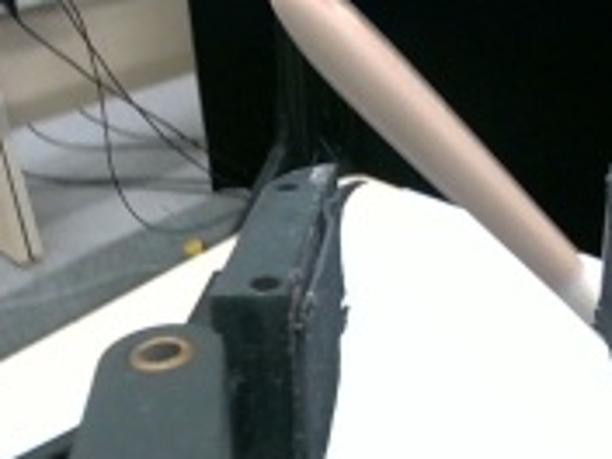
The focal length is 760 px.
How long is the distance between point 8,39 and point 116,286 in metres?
0.543

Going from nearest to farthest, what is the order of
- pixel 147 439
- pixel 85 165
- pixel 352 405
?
pixel 147 439, pixel 352 405, pixel 85 165

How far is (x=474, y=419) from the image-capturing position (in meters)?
0.449

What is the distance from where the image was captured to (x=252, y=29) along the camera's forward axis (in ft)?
4.864

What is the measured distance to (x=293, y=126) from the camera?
60.68 inches

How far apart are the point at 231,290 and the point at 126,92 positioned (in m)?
1.737

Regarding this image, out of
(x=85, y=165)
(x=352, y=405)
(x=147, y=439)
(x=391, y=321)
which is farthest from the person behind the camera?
(x=85, y=165)

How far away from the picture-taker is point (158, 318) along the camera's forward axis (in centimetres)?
58.4

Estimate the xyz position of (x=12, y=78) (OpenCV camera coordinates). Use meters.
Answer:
(-0.587, -0.309, 1.591)

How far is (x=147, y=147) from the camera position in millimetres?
2218

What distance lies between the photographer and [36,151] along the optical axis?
2.236 m

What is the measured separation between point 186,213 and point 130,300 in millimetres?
1303

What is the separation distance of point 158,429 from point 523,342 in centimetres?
46.7

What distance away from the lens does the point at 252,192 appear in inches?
66.35

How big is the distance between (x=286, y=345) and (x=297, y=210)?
21 millimetres

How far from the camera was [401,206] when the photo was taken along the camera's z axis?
0.671 m

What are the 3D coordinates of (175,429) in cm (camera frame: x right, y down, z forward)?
(-1.0, 1.6, 6.5)

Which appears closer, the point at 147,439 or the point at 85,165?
the point at 147,439

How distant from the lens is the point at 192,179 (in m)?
2.032

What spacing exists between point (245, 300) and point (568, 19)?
121.2 centimetres

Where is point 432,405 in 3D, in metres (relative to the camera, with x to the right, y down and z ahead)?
(0.078, 0.107, 0.462)

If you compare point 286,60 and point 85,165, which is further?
point 85,165
